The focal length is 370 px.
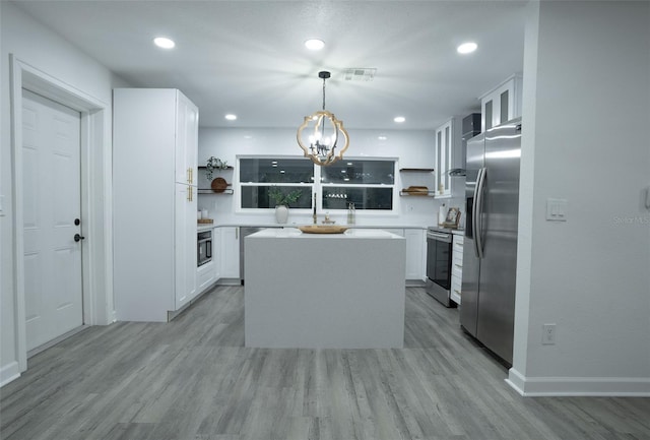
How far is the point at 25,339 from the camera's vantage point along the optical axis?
2.75 m

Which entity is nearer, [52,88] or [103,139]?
[52,88]

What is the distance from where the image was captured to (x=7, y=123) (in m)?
2.46

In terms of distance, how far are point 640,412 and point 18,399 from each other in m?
3.72

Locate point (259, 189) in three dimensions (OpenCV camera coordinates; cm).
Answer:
(-111, -52, 629)

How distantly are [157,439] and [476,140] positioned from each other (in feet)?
10.5

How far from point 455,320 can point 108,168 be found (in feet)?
12.9

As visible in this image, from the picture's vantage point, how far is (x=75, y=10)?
8.41ft

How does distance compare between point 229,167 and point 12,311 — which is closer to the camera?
point 12,311

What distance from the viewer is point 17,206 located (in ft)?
8.37

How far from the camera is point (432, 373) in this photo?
2678mm

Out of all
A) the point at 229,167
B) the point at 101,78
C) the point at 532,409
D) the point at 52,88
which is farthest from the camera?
the point at 229,167

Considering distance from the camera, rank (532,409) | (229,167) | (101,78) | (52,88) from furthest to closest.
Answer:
(229,167) > (101,78) > (52,88) > (532,409)

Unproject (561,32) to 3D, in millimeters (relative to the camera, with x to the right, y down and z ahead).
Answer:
(1478, -1176, 2314)

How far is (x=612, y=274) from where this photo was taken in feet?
7.82

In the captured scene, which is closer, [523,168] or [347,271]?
[523,168]

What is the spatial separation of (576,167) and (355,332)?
6.59 feet

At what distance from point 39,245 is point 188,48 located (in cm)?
205

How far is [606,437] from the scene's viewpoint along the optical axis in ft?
6.33

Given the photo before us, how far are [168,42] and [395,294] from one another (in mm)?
2786

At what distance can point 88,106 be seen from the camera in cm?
343

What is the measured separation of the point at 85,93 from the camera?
3.28m

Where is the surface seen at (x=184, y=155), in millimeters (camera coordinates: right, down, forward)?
(-1530, -696, 4023)
